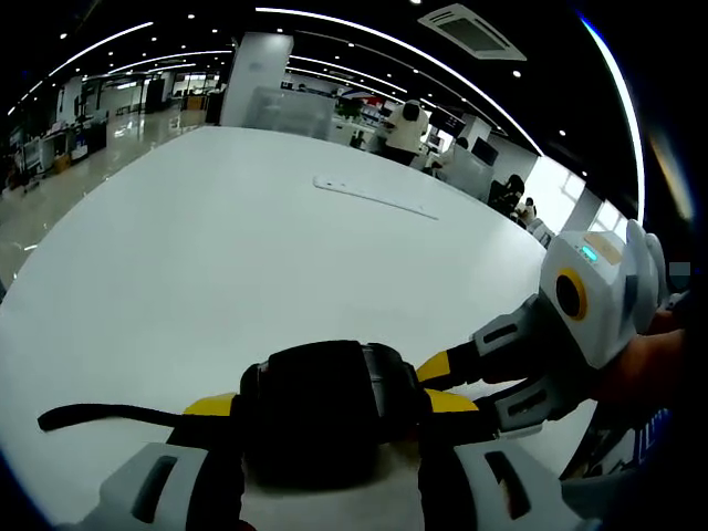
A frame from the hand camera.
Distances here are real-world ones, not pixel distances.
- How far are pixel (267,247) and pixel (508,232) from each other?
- 84.6cm.
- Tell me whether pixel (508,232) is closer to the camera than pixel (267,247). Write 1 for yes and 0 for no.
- 0
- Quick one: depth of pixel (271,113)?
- 100.6cm.
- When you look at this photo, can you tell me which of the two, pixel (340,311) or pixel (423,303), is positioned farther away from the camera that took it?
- Pixel (423,303).
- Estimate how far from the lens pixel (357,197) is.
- 40.8cm.
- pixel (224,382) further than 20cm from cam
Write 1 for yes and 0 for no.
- 0
